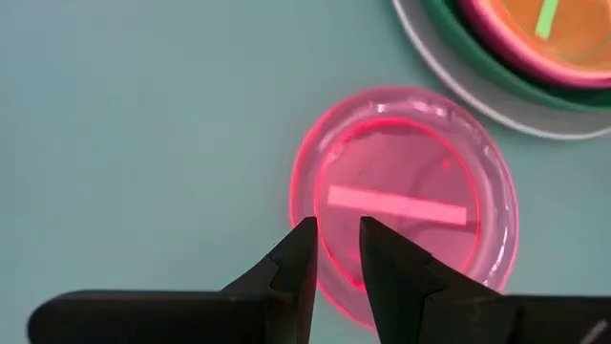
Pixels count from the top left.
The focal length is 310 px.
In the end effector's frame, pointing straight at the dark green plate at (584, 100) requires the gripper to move up.
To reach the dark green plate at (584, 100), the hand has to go right.
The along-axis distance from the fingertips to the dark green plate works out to 12.1 centimeters.
